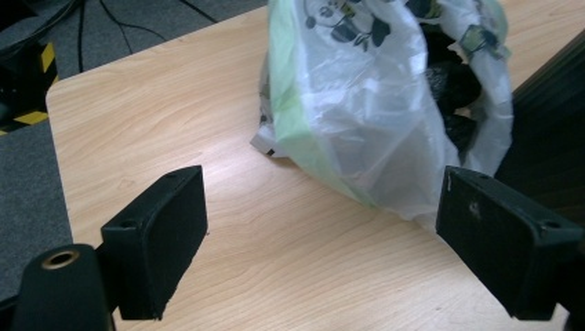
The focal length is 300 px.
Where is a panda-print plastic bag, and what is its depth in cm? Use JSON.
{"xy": [353, 120], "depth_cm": 18.8}
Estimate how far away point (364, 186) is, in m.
0.265
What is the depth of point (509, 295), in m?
0.070
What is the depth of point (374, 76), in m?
0.193
